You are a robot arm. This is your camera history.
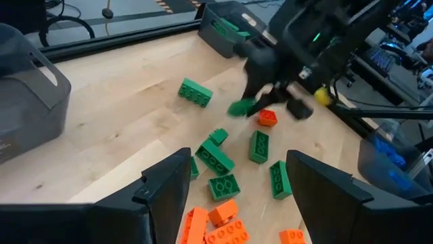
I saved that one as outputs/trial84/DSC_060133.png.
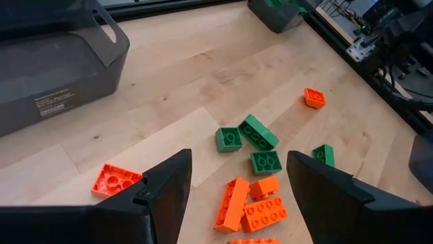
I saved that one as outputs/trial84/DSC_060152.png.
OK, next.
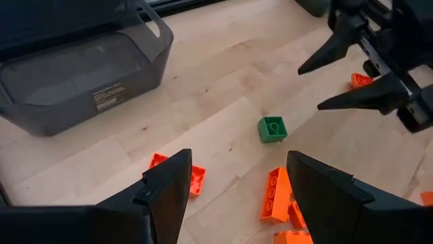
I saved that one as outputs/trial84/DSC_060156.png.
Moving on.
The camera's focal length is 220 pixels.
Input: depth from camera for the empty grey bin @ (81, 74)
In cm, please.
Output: 30.4 cm.
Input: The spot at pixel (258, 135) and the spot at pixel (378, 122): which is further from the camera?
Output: The spot at pixel (378, 122).
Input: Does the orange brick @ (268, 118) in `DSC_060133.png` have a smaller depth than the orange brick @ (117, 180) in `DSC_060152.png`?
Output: No.
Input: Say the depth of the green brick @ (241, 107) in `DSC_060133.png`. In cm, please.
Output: 42.0 cm.
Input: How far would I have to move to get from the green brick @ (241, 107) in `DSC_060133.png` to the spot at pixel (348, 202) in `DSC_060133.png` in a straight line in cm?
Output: 36.1 cm.
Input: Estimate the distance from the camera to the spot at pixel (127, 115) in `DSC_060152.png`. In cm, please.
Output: 30.6 cm.
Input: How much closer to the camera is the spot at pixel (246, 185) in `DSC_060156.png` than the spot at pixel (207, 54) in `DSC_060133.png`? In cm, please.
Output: 29.9 cm.
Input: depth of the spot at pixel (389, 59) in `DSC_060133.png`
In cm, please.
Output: 124.6 cm.
